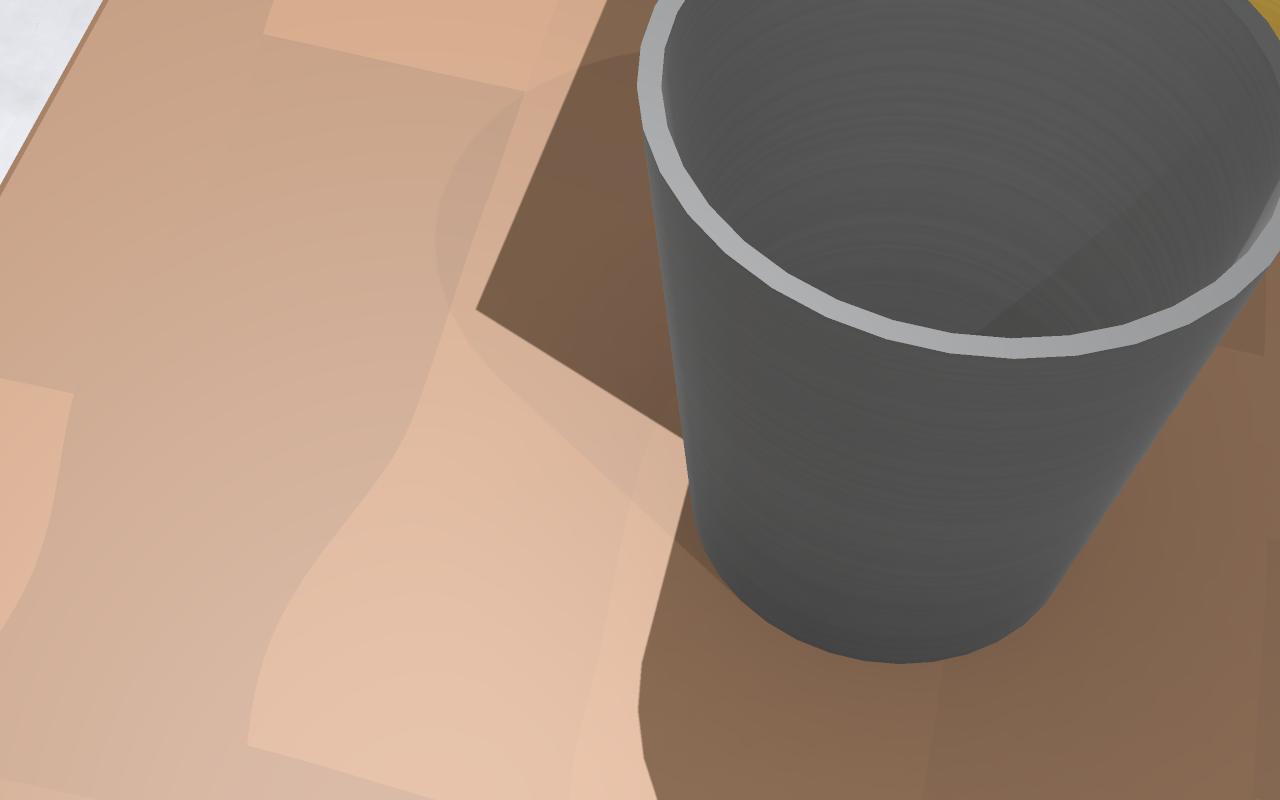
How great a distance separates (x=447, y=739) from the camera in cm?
33.5

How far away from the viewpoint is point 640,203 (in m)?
0.399

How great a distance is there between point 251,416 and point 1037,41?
131 mm

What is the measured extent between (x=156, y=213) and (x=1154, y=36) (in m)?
0.165

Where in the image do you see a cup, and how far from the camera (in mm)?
(950, 227), 359 mm

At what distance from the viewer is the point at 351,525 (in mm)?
356

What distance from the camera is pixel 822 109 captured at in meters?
0.341

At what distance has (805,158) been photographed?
346 millimetres

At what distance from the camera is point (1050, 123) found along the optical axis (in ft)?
1.115

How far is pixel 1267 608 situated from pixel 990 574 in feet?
0.186

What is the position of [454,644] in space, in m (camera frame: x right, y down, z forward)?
(-0.027, 0.035, 0.344)

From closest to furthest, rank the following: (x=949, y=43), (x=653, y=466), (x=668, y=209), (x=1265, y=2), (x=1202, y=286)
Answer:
(x=668, y=209), (x=1202, y=286), (x=949, y=43), (x=653, y=466), (x=1265, y=2)

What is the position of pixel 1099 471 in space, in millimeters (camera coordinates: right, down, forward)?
(58, 9, 305)

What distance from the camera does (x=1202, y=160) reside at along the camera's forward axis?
319mm

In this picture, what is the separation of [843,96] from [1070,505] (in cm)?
7.0

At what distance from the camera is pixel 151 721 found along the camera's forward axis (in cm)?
33.4

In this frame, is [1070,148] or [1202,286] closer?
[1202,286]
